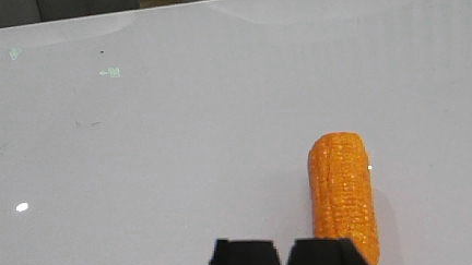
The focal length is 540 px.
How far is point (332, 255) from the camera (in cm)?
10.9
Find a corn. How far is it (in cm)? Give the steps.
Pixel: (339, 163)
Edge pixels: (312, 205), (372, 198)
Size in the image = √((372 − 312)² + (205 − 198)²) = 60 px
Actual size ≈ 3.7 cm
Depth = focal length × actual size ÷ size in the image = 540 × 3.7 ÷ 60 = 33.3 cm
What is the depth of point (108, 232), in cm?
39.7
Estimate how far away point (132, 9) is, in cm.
109.2
